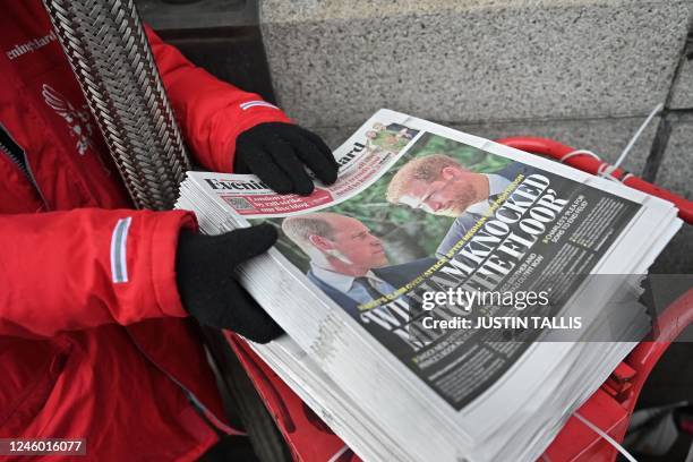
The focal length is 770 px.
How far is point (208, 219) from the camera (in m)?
0.744
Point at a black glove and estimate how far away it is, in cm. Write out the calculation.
Pixel: (221, 281)
Opposite edges: (206, 236), (247, 338)
Apparent size = √((247 − 206)² + (338 − 236)²) = 110 px
Physical size ≈ 9.7 cm
Distance = focal length × physical size ÷ apparent size = 770 × 9.7 ÷ 110 = 67.9 cm
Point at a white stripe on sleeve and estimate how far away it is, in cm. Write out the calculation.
Pixel: (120, 250)
Opposite edges: (118, 282), (121, 219)
Apparent size = √((121 − 118)² + (282 − 219)²) = 63 px
Physical size ≈ 5.6 cm
Distance = focal length × physical size ÷ apparent size = 770 × 5.6 ÷ 63 = 68.4 cm
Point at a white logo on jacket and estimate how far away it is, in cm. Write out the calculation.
Pixel: (71, 118)
Opposite edges: (45, 84), (92, 146)
Apparent size = √((92 − 45)² + (146 − 84)²) = 78 px
Physical size ≈ 8.5 cm
Distance = focal length × physical size ÷ apparent size = 770 × 8.5 ÷ 78 = 83.9 cm
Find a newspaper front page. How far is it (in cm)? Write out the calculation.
Pixel: (438, 247)
Opposite edges: (194, 179), (584, 277)
Apparent size = √((584 − 194)² + (277 − 179)²) = 402 px
Physical size ≈ 37.2 cm
Distance = focal length × physical size ÷ apparent size = 770 × 37.2 ÷ 402 = 71.3 cm
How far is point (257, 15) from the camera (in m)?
1.073
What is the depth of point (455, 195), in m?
0.761
